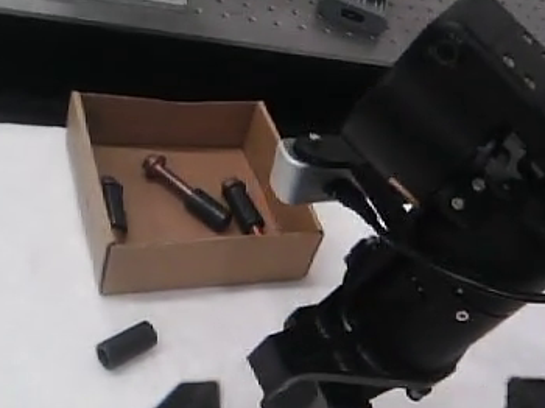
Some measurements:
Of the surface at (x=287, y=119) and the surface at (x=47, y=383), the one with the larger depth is the surface at (x=287, y=119).
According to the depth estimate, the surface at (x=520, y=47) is 27.8 centimeters from the camera.
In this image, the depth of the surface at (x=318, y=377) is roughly 29.9 centimeters.
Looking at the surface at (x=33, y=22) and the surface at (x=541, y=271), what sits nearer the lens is the surface at (x=541, y=271).
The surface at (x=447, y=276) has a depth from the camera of 29.2 centimeters.
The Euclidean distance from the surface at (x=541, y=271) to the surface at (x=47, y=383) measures 29.7 centimeters.
